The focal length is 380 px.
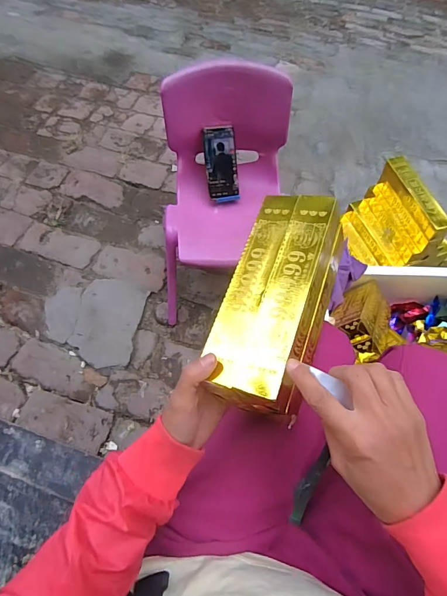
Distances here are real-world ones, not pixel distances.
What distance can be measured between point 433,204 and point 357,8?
1.864 metres

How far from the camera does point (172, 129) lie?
818mm

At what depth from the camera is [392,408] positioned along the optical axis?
299 millimetres

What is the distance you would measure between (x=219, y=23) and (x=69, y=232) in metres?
1.373

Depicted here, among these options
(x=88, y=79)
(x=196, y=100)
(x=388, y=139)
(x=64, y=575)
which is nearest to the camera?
(x=64, y=575)

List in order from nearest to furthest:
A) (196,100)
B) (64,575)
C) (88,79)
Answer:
(64,575) < (196,100) < (88,79)

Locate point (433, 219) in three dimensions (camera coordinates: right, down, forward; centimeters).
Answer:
(45.6, -17.0, 81.8)

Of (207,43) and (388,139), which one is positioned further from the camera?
(207,43)

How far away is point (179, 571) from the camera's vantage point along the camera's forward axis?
39.3cm

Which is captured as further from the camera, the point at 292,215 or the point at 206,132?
the point at 206,132

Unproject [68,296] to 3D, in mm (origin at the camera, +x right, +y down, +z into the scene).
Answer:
(-433, -4, 1049)

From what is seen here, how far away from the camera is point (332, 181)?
120.6cm

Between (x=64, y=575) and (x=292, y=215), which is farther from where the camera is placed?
(x=292, y=215)

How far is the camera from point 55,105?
1388mm

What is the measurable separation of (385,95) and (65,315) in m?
1.400

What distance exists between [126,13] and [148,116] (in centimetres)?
80.6

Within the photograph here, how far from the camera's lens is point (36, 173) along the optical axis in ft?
4.072

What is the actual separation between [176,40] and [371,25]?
40.77 inches

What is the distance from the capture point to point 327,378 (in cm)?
32.5

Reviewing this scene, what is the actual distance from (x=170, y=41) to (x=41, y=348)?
1.451m

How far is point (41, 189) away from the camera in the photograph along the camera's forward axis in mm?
1207

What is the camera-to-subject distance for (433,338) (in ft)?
2.771

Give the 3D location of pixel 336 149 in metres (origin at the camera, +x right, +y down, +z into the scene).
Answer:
(0.383, -0.501, 1.272)
